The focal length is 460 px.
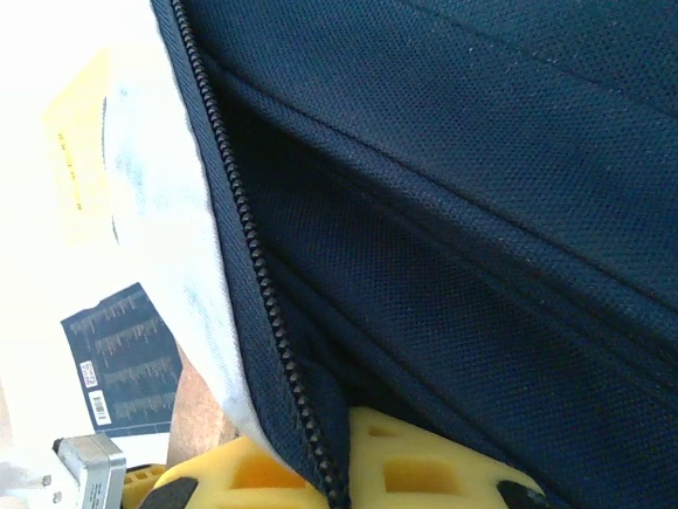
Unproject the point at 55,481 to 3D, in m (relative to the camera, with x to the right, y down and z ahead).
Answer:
(-0.157, 0.126, 0.249)

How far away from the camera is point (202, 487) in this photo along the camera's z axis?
0.200 feet

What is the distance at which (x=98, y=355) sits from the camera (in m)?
0.433

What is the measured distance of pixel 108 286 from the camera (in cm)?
42.3

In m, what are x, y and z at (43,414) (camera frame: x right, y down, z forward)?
(-0.355, 0.193, 0.543)

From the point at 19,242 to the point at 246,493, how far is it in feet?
2.013

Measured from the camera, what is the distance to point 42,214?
49.7 cm

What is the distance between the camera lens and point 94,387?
0.448 meters

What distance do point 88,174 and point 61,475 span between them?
0.258 meters

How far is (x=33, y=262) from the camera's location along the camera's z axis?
0.525 m

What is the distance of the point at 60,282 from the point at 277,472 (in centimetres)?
50.6

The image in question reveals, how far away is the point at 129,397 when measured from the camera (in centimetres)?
40.7

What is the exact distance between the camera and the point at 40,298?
1.713ft

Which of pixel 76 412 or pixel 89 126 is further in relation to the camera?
pixel 76 412

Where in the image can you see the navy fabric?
(493, 159)

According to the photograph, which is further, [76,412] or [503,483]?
[76,412]

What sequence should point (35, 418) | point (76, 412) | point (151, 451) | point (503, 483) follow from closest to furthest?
point (503, 483) → point (151, 451) → point (76, 412) → point (35, 418)

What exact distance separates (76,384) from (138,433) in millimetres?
121
